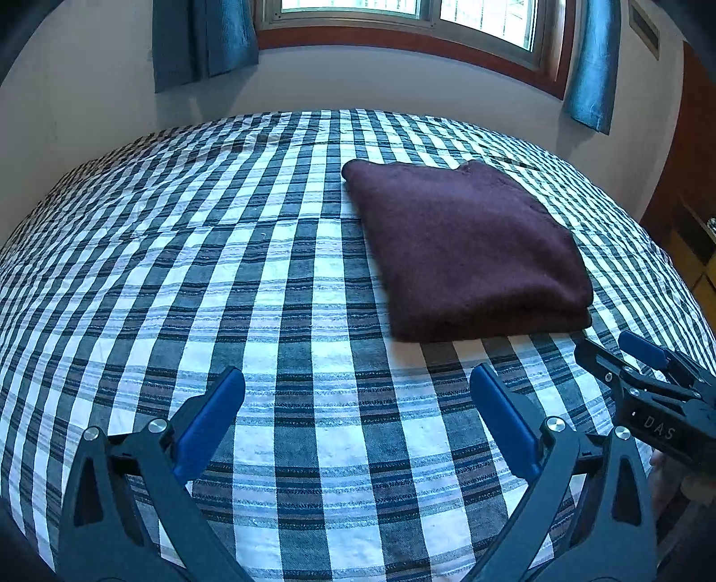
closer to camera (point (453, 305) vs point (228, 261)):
point (453, 305)
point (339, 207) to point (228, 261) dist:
13.5 centimetres
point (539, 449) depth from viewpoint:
5.7 centimetres
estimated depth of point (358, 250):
24.2 centimetres
